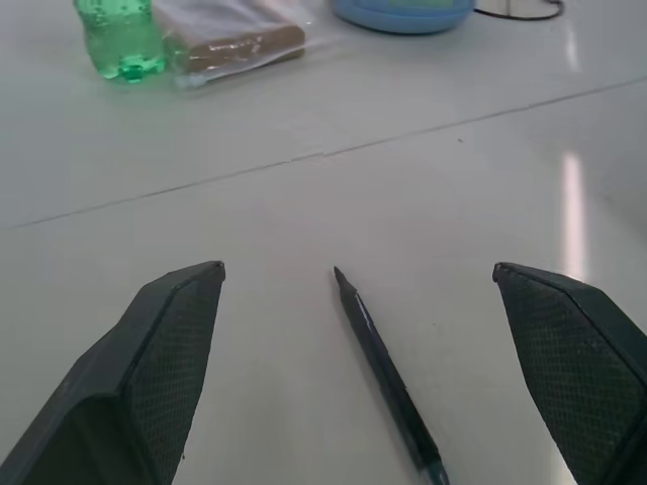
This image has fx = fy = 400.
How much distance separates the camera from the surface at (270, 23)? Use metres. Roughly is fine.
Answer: 0.37 metres.
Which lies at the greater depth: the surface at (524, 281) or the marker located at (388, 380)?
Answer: The marker located at (388, 380).
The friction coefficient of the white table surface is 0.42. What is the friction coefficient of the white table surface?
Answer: The friction coefficient of the white table surface is 0.42.
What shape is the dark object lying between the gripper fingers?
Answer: It is long and thin, narrowing to a point at one end.
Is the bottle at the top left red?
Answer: No, it's green.
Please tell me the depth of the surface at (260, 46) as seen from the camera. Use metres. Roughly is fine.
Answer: 0.36 metres.
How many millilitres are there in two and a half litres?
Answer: There are 2,500 millilitres in two and a half litres.
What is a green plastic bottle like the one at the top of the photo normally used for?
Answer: It is normally used for holding drinks.
